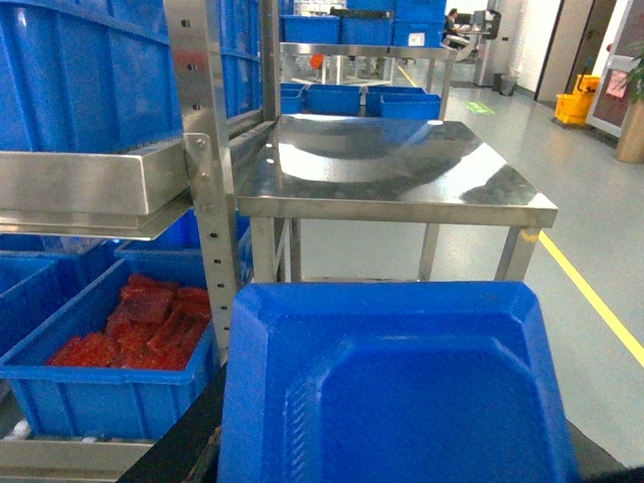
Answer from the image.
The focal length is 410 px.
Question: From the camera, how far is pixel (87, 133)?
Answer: 494 millimetres

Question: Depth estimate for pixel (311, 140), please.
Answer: 1009 millimetres

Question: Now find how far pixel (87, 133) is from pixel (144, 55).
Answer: 206 millimetres

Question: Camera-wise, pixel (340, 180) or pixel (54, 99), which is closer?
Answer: pixel (54, 99)

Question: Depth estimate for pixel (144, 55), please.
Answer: 624 millimetres

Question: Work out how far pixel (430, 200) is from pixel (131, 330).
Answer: 725 millimetres

